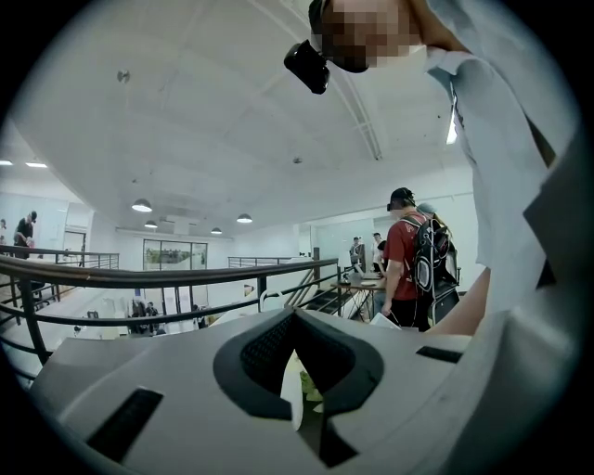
Prompt: Which is closest to the camera between pixel (187, 243) and pixel (296, 229)?
1) pixel (296, 229)
2) pixel (187, 243)
Response: 1)

Prompt: Out of pixel (177, 274) and pixel (277, 177), which is closer in?
1) pixel (177, 274)
2) pixel (277, 177)
Response: 1)

Prompt: Measure how far pixel (214, 172) and pixel (277, 177) are from each other.
1) 1.90 metres
2) 1.32 metres
Response: 1)

Prompt: How far is pixel (349, 303) to pixel (177, 274)?
1) 5.09 metres
2) 1.47 metres
3) 2.74 metres
Response: 3)

Prompt: How far does the camera sit from pixel (214, 172)?
1) 1.30 metres
2) 5.91 metres
3) 2.15 metres
4) 3.56 metres
Response: 4)

Prompt: Give me the depth of pixel (349, 303).
1) 1.72 metres
2) 1.19 metres
3) 0.82 metres
4) 2.48 metres
Response: 4)

Prompt: Pixel (395, 186) is less than 1 metre from camera, true?
1) Yes
2) No
Response: 2)

